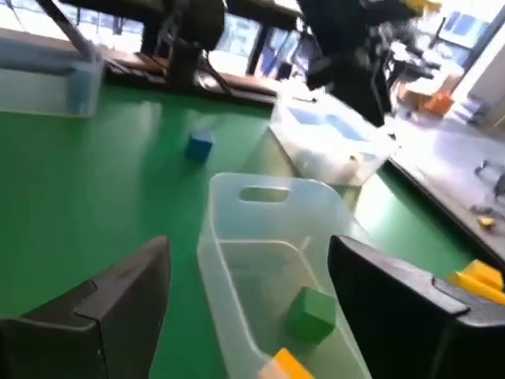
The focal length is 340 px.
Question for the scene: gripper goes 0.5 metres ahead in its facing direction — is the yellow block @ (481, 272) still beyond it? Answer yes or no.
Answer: no
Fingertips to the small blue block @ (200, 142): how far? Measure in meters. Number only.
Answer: 0.356
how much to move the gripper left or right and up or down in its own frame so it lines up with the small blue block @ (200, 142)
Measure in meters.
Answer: left 0.041, then down 0.043
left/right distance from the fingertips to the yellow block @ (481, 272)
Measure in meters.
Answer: right 0.295
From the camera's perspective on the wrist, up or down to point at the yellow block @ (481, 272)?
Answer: down
